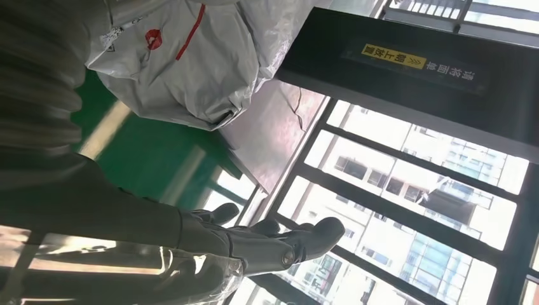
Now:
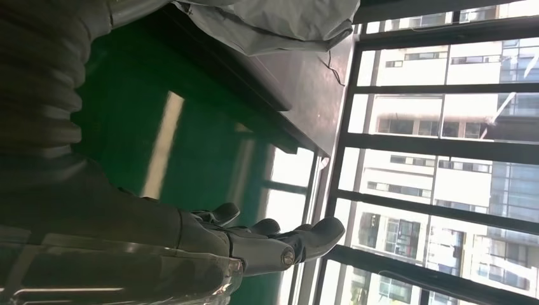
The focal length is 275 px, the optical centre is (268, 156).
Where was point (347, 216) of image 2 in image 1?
hidden
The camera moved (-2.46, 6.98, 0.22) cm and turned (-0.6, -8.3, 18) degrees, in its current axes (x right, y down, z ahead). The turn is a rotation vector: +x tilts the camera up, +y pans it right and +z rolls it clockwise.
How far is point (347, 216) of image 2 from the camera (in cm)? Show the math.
Match in image 1: hidden, so can't triangulate
Depth ≈ 245.1 cm
